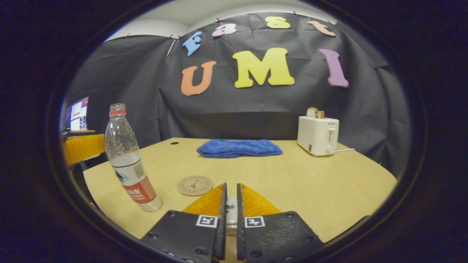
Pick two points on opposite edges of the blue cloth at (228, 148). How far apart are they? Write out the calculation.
Physical size ≈ 34.9 cm
Endpoints: (197, 148), (280, 148)
Size in pixels = 280 - 197 = 83 px
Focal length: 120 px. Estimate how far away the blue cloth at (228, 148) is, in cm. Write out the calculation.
Distance from the camera = focal length · physical size / size in pixels = 120 · 34.9 / 83 = 50.5 cm
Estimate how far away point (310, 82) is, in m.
0.494
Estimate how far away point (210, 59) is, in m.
0.729
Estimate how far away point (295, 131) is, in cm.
60.5
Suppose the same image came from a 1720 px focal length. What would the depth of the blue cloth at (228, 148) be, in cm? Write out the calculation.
Distance from the camera = focal length · physical size / size in pixels = 1720 · 34.9 / 83 = 723.2 cm
